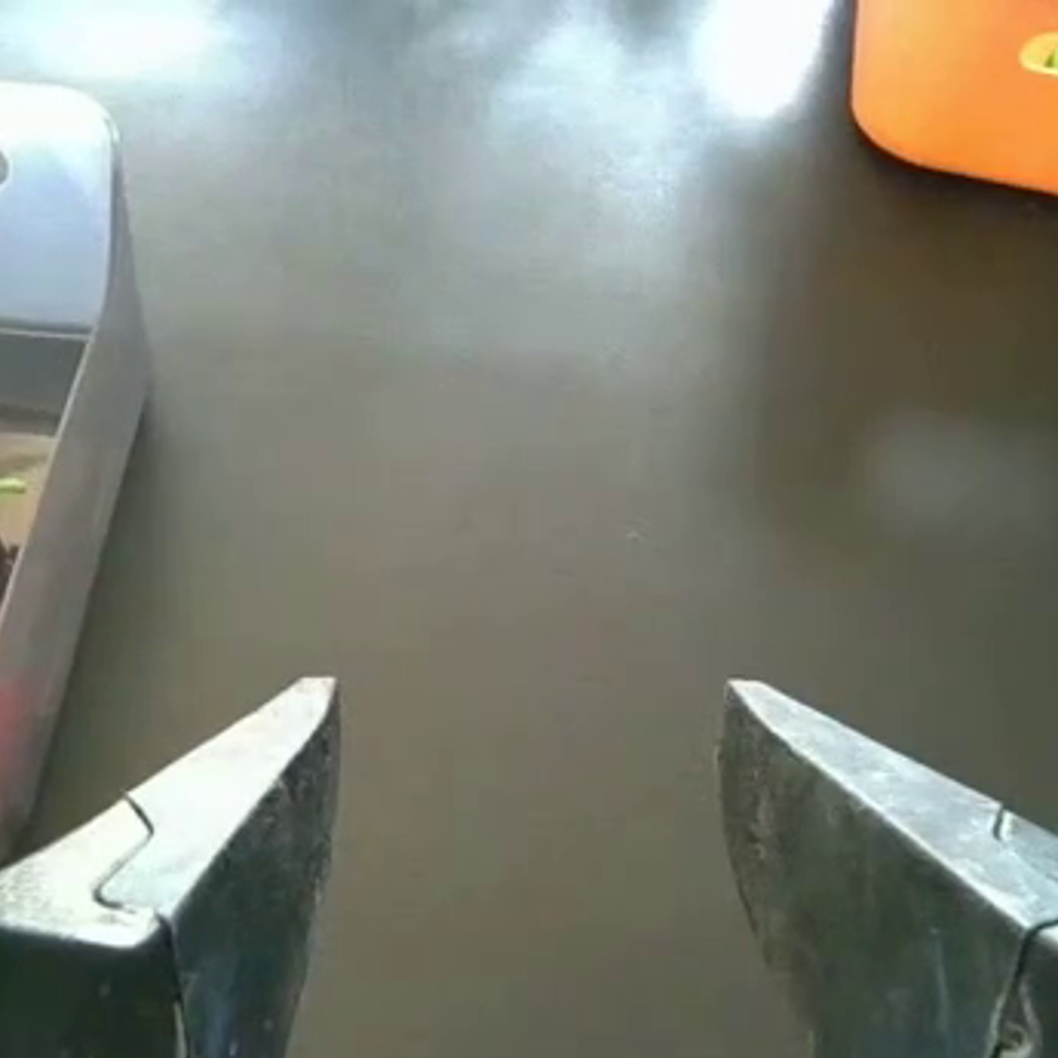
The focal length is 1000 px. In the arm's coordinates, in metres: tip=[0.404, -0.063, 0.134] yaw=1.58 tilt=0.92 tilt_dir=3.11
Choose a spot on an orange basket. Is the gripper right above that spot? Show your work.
Orange basket: pixel (1028, 93)
Going straight down, the gripper lands at: (451, 976)
Gap right in the picture ≈ 0.199 m
Gap up in the picture ≈ 0.277 m
Picture right, in the arm's axes = (cos(yaw), sin(yaw)) = (cos(1.58), sin(1.58)) = (-0.009, 1.000)
Picture up, in the arm's axes = (-sin(yaw), cos(yaw)) = (-1.000, -0.009)
Move = gap right × picture right + gap up × picture up = 0.199 × (-0.009, 1.000) + 0.277 × (-1.000, -0.009) = (-0.279, 0.197) m
Target = tip + move = (0.404, -0.063) + (-0.279, 0.197) = (0.125, 0.134) m
Distance to move = √((-0.279)² + 0.197²) = 0.342 m
Lined up (within 0.02 m)? 0.342 ≥ 0.02, so no
